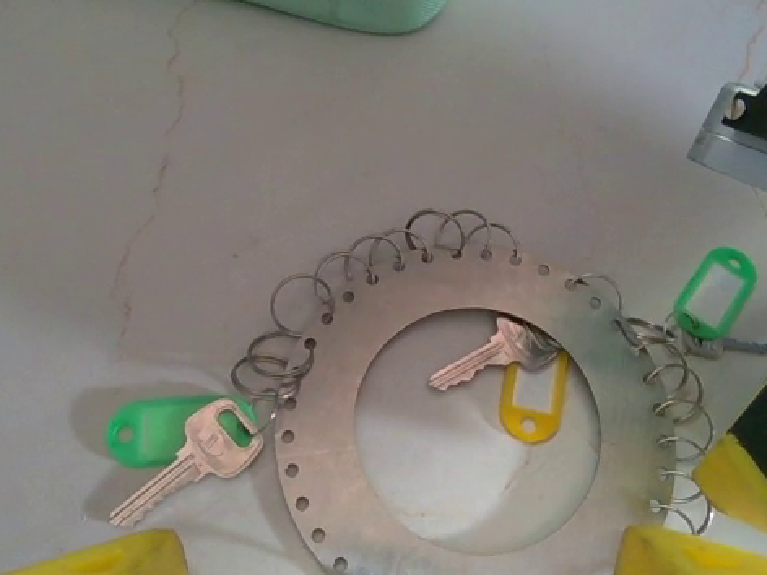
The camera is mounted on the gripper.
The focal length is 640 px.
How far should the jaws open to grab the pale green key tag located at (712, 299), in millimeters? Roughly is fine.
approx. 23 millimeters

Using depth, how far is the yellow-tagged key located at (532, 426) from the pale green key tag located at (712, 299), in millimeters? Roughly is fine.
approx. 96 millimeters

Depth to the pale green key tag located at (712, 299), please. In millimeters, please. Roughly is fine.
approx. 257 millimeters

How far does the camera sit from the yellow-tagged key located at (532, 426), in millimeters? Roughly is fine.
approx. 229 millimeters

